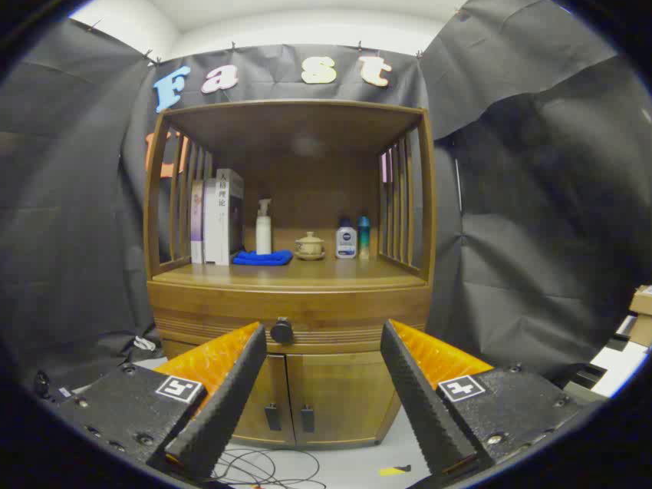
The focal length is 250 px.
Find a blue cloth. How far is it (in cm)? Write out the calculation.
Pixel: (248, 258)
Edges: (235, 259), (291, 258)
Apparent span = sqrt((291 - 235)^2 + (259 - 258)^2) = 56 px
Real span ≈ 14.4 cm
Distance from the camera = focal length * real span / apparent span = 250 * 14.4 / 56 = 64.3 cm
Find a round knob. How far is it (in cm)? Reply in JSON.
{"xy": [283, 327], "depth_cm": 35.6}
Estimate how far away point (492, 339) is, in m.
0.65
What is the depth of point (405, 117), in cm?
44.8
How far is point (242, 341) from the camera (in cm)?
12.0
